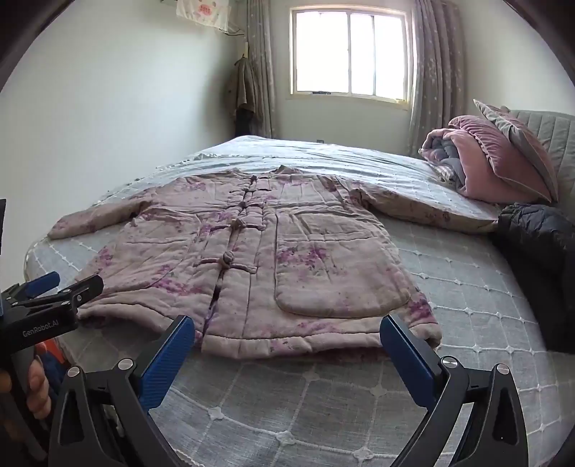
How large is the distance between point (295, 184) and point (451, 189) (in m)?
0.71

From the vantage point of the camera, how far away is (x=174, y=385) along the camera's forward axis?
0.17 meters

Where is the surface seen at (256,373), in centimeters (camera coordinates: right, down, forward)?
(-3.1, 11.9, 19.0)

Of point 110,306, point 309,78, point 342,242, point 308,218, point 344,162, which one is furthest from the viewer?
point 309,78

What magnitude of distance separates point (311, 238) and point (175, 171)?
0.86 metres

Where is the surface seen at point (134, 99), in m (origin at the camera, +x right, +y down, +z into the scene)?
(-1.199, -1.186, 1.102)

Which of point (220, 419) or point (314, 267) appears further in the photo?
point (314, 267)

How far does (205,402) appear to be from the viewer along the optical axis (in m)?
0.16

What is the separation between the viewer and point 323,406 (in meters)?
0.16

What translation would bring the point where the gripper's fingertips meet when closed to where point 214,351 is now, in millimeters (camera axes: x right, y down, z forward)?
(-70, 56, 52)

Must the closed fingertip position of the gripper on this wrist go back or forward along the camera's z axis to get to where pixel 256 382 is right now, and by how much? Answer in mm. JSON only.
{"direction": "forward", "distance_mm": 53}

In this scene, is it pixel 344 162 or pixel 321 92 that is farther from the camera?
pixel 321 92

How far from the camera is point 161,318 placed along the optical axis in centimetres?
19.0

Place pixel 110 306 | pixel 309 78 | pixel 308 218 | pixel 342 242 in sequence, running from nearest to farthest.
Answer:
pixel 110 306 < pixel 342 242 < pixel 308 218 < pixel 309 78

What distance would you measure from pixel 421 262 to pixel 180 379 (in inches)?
15.83

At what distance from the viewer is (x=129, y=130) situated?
1.19 metres

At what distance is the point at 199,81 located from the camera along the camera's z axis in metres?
1.64

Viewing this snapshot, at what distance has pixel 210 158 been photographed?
1095mm

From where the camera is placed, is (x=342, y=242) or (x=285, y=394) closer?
(x=285, y=394)

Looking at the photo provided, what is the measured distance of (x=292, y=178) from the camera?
2.032ft

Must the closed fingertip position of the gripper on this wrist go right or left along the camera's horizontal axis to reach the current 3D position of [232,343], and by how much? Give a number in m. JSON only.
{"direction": "left", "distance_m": 0.052}

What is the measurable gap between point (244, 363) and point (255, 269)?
4.75 inches

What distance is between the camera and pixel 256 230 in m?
0.36

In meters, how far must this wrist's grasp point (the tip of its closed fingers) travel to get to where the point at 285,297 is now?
0.10

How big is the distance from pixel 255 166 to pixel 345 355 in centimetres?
83.3

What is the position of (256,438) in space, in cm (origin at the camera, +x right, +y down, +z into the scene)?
(-2.7, 15.7, 13.4)

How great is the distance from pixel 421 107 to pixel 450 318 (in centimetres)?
248.2
